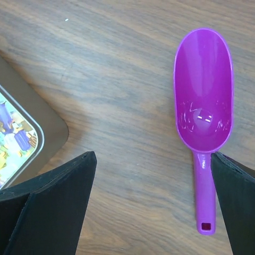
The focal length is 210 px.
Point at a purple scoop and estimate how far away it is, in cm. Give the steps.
Location: (203, 90)
Edge pixels: (202, 28), (207, 235)
Size in the image = √((207 − 202)² + (235 − 28)²) = 207 px
Real size ≈ 23.0 cm
Distance from the camera = focal length × real size ÷ size in the image = 210 × 23.0 ÷ 207 = 23.3 cm
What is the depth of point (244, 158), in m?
0.258
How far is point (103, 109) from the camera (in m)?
0.268
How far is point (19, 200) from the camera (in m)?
0.068
